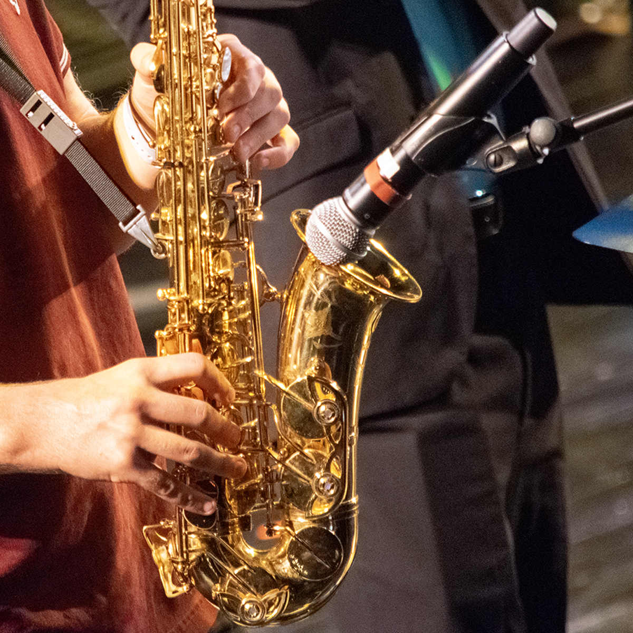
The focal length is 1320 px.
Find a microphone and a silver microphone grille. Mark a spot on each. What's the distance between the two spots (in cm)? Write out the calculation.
Microphone: at (427, 143), depth ≈ 90.4 cm
Silver microphone grille: at (334, 235), depth ≈ 100.4 cm
Offset in the image plane ≈ 8.1 cm
Depth offset = 100.4 - 90.4 = 10.0 cm
Straight-line distance = sqrt(offset in the image plane^2 + depth offset^2) = sqrt(8.1^2 + 10.0^2) = 12.9 cm
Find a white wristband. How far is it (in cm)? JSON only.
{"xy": [137, 133], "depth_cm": 117.1}
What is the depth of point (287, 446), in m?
1.107
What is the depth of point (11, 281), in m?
1.076
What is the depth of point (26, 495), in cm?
102.1
